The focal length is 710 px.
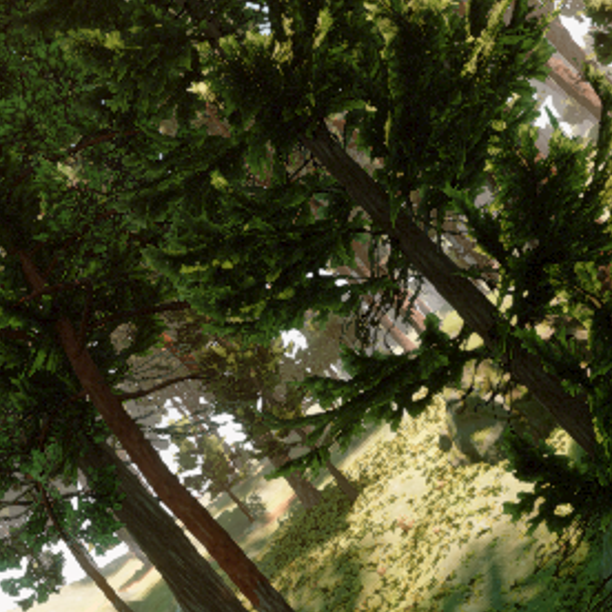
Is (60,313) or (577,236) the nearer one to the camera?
(577,236)

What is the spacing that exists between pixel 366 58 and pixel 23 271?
882 centimetres

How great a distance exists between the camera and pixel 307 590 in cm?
2979

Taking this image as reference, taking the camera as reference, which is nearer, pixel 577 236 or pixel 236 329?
pixel 577 236

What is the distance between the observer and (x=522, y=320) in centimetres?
1126

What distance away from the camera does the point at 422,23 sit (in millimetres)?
10279

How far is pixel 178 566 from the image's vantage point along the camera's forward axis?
68.3ft

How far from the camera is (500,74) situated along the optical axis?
436 inches

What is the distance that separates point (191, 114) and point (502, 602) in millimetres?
16240

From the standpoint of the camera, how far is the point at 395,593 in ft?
82.9

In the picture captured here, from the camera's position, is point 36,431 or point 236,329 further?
point 36,431

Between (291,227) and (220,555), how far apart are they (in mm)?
6560

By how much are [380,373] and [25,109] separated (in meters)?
8.55

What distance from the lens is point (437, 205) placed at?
1351 centimetres

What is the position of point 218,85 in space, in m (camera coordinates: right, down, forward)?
(-1.26, -2.87, 10.10)

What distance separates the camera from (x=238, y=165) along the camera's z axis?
13.5 meters

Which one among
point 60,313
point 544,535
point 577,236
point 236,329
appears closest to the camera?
point 577,236

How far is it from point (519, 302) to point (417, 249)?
248cm

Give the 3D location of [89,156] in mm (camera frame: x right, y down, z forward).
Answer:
(-5906, -3912, 19315)

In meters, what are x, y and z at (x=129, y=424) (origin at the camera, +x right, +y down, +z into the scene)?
(-3.83, 2.57, 14.71)

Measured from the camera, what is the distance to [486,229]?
10.2 meters

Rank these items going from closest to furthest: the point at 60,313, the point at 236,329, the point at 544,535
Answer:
the point at 236,329 < the point at 60,313 < the point at 544,535

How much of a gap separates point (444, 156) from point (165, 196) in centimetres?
474
